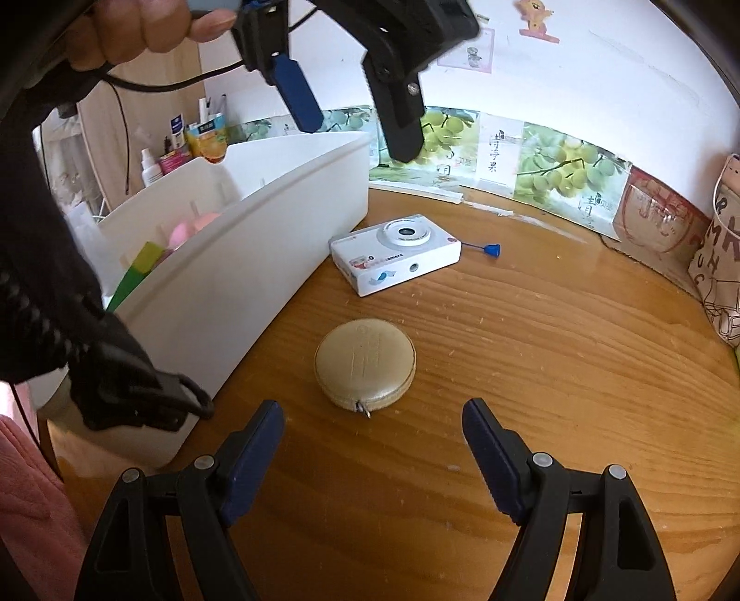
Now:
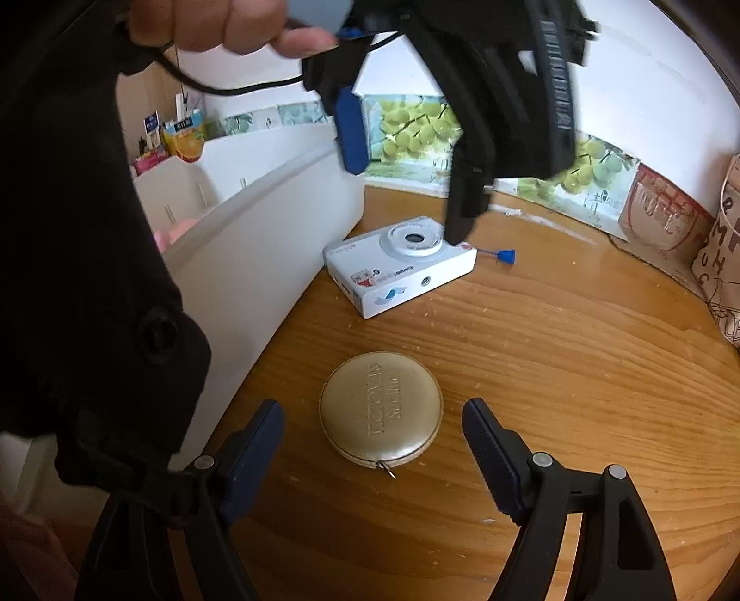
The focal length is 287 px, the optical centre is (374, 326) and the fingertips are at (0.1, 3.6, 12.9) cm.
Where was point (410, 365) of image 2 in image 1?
[391, 329]
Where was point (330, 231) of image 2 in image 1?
[336, 225]
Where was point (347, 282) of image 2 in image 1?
[346, 266]
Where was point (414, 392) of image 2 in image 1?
[392, 350]
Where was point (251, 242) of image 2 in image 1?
[267, 228]
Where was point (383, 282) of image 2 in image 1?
[375, 265]
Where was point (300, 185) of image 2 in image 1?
[310, 185]
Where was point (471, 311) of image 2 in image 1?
[454, 294]
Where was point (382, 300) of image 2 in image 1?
[375, 281]
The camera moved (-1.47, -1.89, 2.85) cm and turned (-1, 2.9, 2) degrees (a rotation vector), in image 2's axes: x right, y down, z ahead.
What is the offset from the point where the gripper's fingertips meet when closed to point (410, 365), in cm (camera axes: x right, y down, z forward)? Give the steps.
Match in image 1: (391, 329)
Lens distortion: small
Without the rotation = (391, 329) rotated by (1, -2.9, -2) degrees = (376, 324)
Disparity in y = 324 - 365 = -41 px
Pixels from centre = 324 - 326 = -2 px
Depth = (focal length * move down - pixels from centre * move ahead) / disparity = (287 * (-1.89) - (-2) * 2.85) / (-41) = (-542.43 - (-5.7)) / (-41) = -536.73 / (-41) = 13.1 cm
Right of the camera = (x - centre x) * depth / focal length = (410 - 374) * 13.1 / 287 = 1.6 cm
Down from the camera = (y - centre y) * depth / focal length = (365 - 326) * 13.1 / 287 = 1.8 cm
From the fingertips = (right, down, depth) - fingertips = (1.6, 1.8, 13.1) - (0.1, 3.6, 12.9) = (1.5, -1.8, 0.2) cm
Between the fingers? maybe
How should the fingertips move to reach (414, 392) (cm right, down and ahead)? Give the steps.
Match in image 1: (392, 350)
Lens distortion: small
Without the rotation = (392, 350) rotated by (1, -2.9, -2) degrees = (378, 345)
Disparity in y = 345 - 392 = -47 px
Pixels from centre = 345 - 326 = 19 px
Depth = (focal length * move down - pixels from centre * move ahead) / disparity = (287 * (-1.89) - 19 * 2.85) / (-47) = (-542.43 - 54.15) / (-47) = -596.58 / (-47) = 12.7 cm
Right of the camera = (x - centre x) * depth / focal length = (414 - 374) * 12.7 / 287 = 1.8 cm
Down from the camera = (y - centre y) * depth / focal length = (392 - 326) * 12.7 / 287 = 2.9 cm
From the fingertips = (right, down, depth) - fingertips = (1.8, 2.9, 12.7) - (0.1, 3.6, 12.9) = (1.7, -0.7, -0.2) cm
Between the fingers? yes
